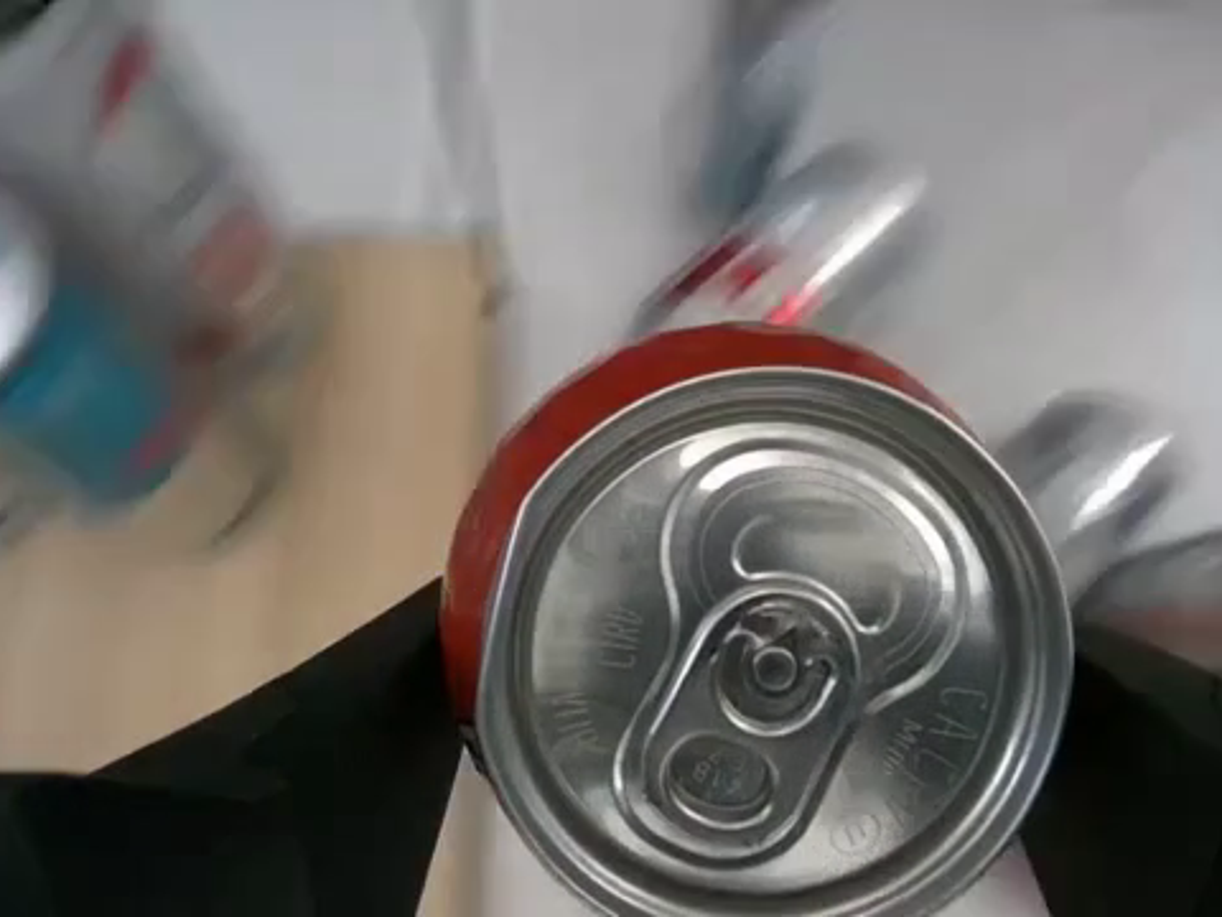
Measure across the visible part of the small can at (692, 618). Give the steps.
True size ≈ 5.9 cm
Endpoints: (441, 618), (1067, 618)
Size in the image = 1067 - 441 = 626 px
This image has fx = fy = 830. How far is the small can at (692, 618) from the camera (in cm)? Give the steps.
Distance from the camera = focal length × true size / size in the image = 830 × 5.9 / 626 = 7.8 cm
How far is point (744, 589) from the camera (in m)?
0.073
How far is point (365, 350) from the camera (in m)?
0.304
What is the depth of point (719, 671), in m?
0.073
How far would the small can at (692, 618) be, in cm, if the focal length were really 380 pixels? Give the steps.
Distance from the camera = focal length × true size / size in the image = 380 × 5.9 / 626 = 3.6 cm
